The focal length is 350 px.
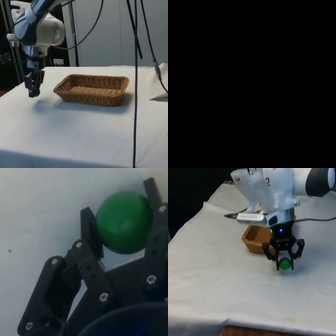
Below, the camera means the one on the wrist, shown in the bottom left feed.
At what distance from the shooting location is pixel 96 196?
290 mm

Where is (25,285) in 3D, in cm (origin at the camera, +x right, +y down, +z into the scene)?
(-6.2, 3.5, 36.8)

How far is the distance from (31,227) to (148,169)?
0.389ft

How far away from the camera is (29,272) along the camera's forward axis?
0.356 meters

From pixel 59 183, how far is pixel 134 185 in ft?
0.202

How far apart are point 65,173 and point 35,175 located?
0.025 m

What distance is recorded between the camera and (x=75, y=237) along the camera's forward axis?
0.318 m

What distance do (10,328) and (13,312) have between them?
28 mm

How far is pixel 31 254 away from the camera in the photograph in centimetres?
34.2

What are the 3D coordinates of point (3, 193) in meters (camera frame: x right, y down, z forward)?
(-0.071, -0.051, 0.308)

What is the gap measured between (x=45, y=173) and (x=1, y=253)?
104 mm

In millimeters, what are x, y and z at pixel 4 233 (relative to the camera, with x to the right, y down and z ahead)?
(-75, -18, 333)

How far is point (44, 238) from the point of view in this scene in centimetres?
32.7

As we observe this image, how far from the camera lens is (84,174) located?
0.280 metres

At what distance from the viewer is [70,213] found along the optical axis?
0.305m

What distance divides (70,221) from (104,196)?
4.1 cm

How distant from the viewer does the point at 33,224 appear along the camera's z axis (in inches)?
12.60

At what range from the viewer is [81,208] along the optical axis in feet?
0.981
